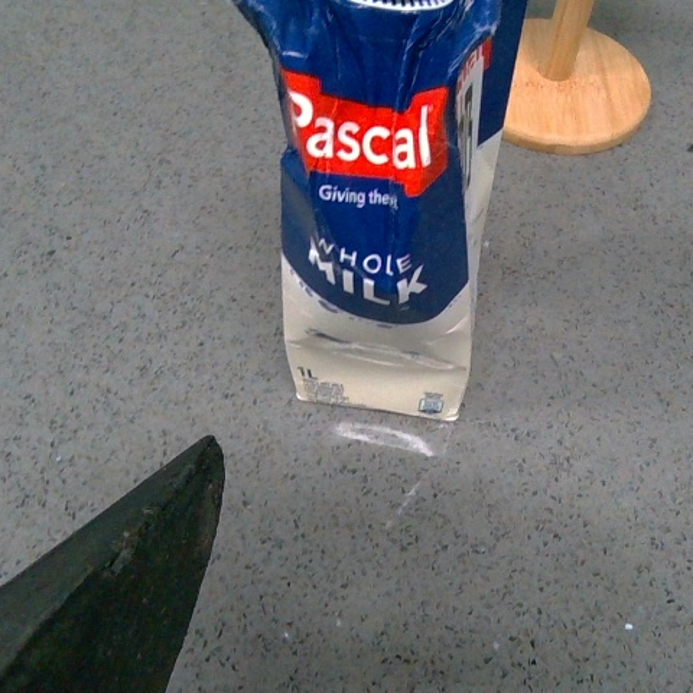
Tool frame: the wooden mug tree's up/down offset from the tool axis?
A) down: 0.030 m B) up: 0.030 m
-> B
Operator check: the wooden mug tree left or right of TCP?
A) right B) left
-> A
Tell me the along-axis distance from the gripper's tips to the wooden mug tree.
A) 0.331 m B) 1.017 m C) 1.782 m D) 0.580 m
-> A
